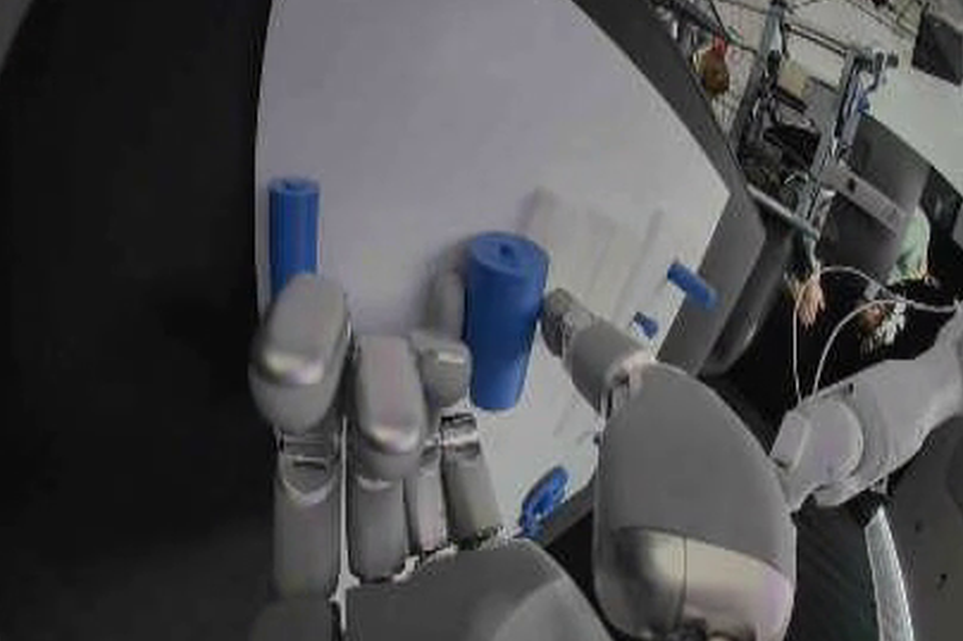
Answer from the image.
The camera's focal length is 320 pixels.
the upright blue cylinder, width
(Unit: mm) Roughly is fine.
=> 30 mm.
